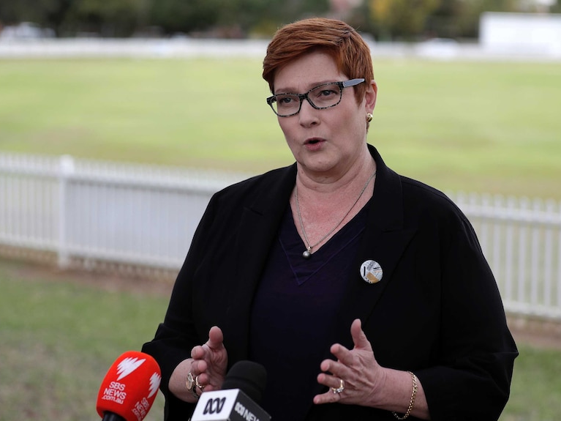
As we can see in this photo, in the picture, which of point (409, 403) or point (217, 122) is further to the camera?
point (217, 122)

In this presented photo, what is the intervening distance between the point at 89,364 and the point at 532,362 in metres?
3.79

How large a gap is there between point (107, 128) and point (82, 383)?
20.6m

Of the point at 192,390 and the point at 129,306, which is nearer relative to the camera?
the point at 192,390

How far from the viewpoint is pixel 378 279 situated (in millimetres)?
2340

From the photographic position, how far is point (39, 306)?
919 centimetres

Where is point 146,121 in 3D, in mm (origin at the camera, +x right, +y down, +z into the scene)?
(-4378, -2919, 28423)

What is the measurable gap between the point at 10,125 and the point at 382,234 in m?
26.1

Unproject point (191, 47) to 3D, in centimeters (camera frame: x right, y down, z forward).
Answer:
(-689, -1260, 6710)

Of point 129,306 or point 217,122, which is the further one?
point 217,122

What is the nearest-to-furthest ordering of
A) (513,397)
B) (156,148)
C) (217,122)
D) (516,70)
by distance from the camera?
(513,397)
(156,148)
(217,122)
(516,70)

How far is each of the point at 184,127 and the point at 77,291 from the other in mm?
17410

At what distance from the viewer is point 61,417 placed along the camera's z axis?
19.4ft

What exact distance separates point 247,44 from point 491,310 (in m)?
71.4

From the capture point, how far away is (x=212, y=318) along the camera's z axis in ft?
8.34

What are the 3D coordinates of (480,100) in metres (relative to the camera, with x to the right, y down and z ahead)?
(8.00, -4.39, 34.61)

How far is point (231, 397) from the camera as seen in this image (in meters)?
1.75

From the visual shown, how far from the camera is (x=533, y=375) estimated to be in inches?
283

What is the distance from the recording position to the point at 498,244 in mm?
9032

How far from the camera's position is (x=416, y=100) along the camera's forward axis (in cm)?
3458

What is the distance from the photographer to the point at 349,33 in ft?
7.95

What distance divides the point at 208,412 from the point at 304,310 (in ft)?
2.26

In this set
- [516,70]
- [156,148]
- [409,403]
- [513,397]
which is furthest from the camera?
[516,70]
